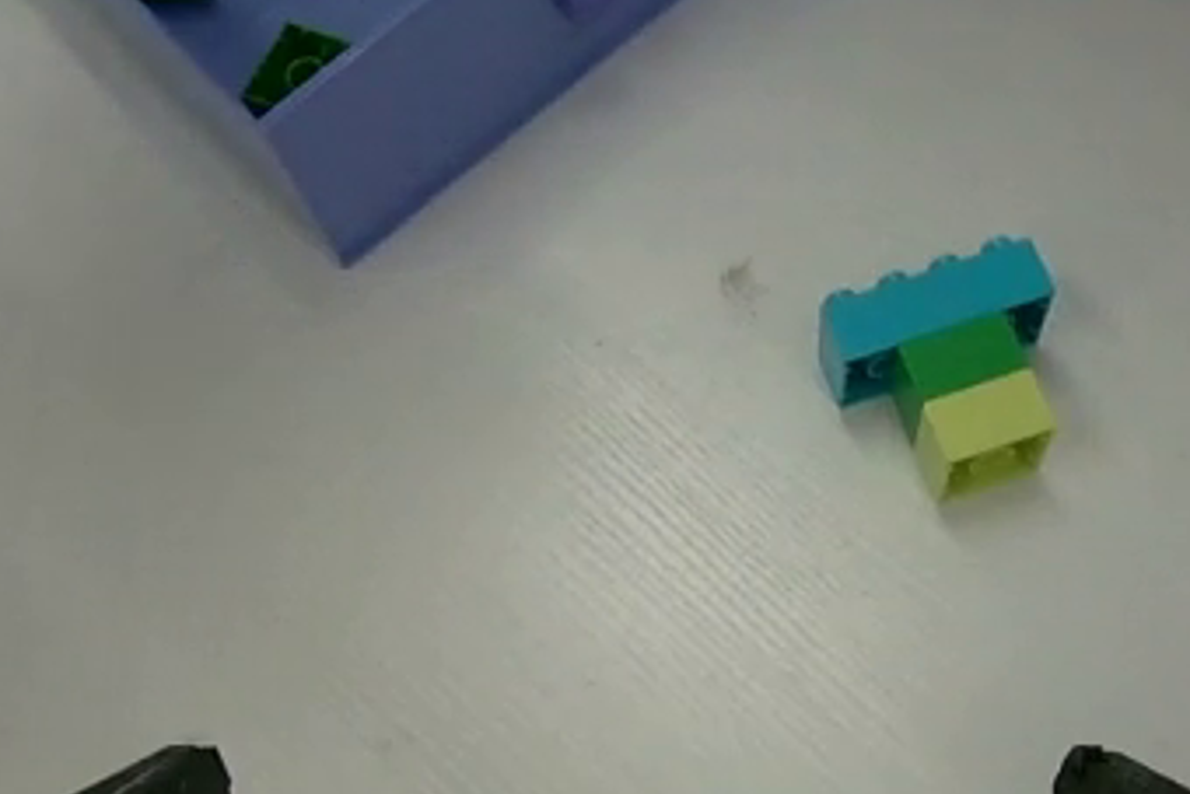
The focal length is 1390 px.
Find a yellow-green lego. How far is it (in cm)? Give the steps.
Position in the image: (981, 435)
Endpoints: (920, 456), (1052, 412)
Apparent size = √((1052 − 920)² + (456 − 412)²) = 139 px
Actual size ≈ 3.7 cm
Depth = focal length × actual size / apparent size = 1390 × 3.7 / 139 = 37.0 cm
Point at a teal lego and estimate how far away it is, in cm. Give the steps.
Position in the image: (1006, 278)
Endpoints: (821, 356), (1050, 280)
Apparent size = √((1050 − 821)² + (356 − 280)²) = 241 px
Actual size ≈ 6.7 cm
Depth = focal length × actual size / apparent size = 1390 × 6.7 / 241 = 38.6 cm
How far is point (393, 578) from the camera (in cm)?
41.0
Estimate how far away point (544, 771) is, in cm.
38.7
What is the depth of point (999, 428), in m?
0.371
